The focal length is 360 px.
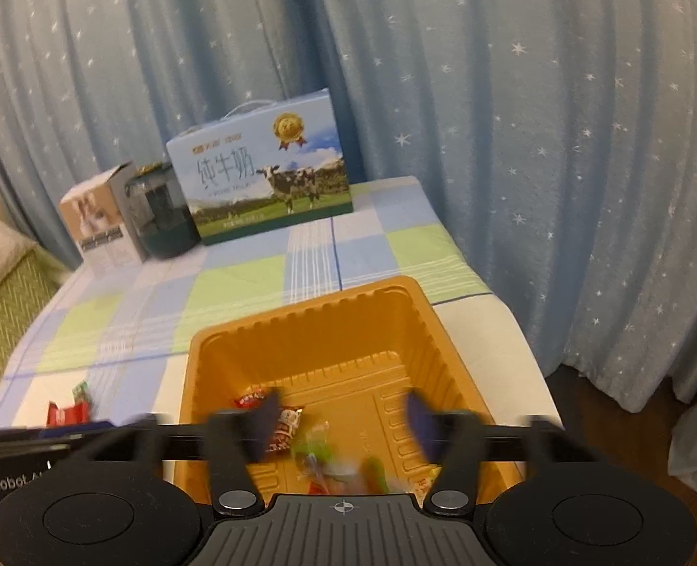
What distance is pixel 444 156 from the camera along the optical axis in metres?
0.700

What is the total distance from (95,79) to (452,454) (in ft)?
3.807

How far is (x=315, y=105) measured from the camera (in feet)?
1.649

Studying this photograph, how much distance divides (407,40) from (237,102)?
35.5 cm

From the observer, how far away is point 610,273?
810 millimetres

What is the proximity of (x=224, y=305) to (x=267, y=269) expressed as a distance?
0.084 meters

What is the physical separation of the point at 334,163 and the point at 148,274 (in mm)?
378

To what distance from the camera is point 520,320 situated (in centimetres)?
89.9

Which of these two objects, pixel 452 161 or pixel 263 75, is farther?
pixel 452 161

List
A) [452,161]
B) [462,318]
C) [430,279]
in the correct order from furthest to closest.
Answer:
[452,161], [430,279], [462,318]

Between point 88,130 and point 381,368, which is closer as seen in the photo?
point 381,368

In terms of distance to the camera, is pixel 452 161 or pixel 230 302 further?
pixel 452 161

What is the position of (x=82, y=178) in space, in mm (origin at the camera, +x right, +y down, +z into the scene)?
(-950, -398, 1008)

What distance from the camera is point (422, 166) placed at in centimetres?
72.9

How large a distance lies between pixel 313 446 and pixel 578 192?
2.528 feet

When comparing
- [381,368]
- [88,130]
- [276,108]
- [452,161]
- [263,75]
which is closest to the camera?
[381,368]

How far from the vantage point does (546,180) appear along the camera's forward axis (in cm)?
65.6

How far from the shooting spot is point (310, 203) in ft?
1.940

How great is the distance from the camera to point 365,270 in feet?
1.522

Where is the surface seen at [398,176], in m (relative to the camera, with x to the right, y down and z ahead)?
(0.106, -0.228, 0.751)

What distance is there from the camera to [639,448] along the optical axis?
0.792 metres

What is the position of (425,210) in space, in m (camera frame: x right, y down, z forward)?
(0.125, -0.119, 0.572)

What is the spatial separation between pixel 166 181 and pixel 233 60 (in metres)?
0.279
